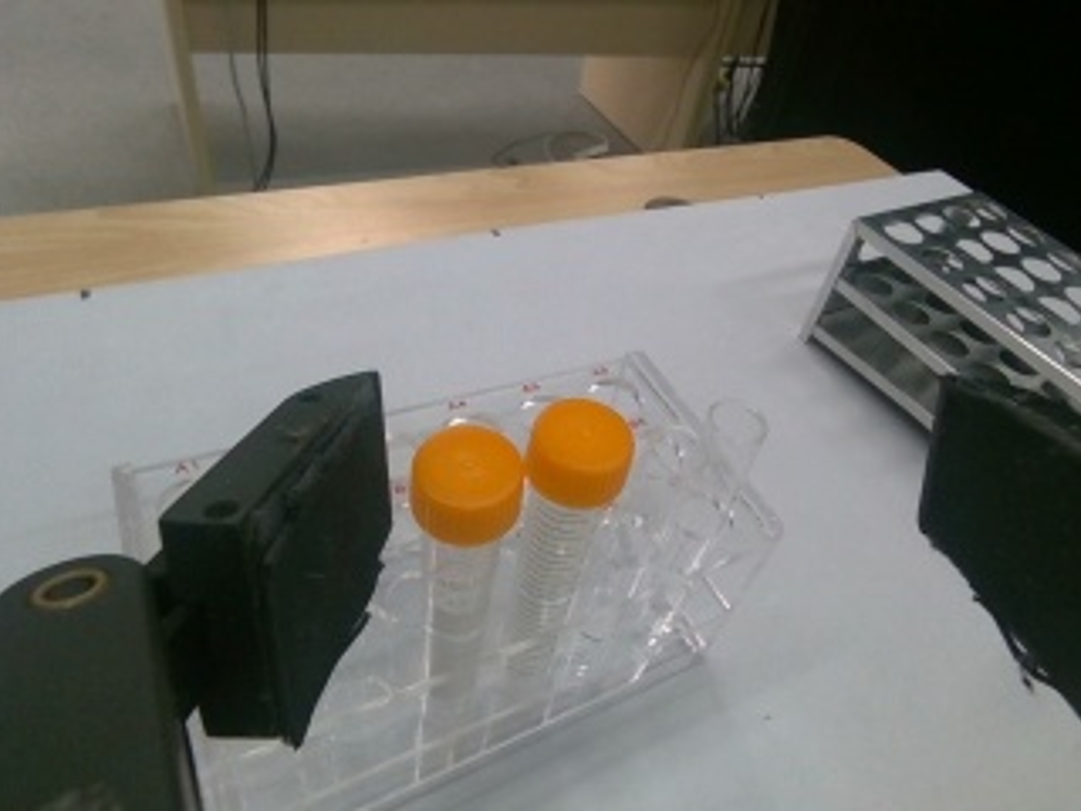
**Question:** How wide does the hand have to open to take the orange cap at (467, 461)?
**Answer:** 19 millimetres

